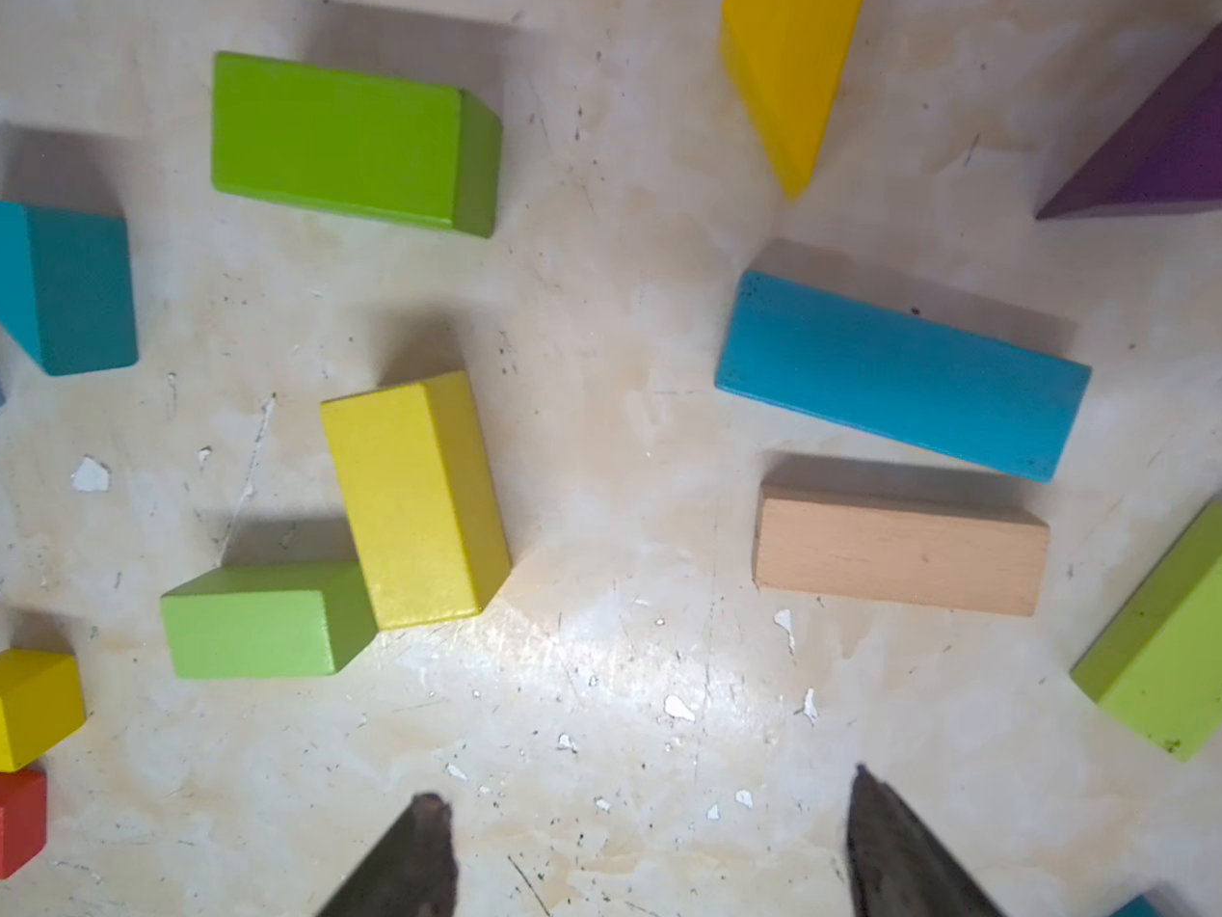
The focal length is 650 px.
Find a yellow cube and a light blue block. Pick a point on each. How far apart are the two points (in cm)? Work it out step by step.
Yellow cube: at (7, 708), depth: about 20.0 cm
Light blue block: at (848, 363), depth: about 16.5 cm
Difference in the image plane: about 26.7 cm
Depth difference = 20.0 - 16.5 = 3.5 cm
Total distance = sqrt(difference in the image plane^2 + depth difference^2) = sqrt(26.7^2 + 3.5^2) = 26.9 cm
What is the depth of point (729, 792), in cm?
20.9
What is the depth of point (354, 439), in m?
0.166
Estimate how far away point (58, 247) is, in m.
0.171
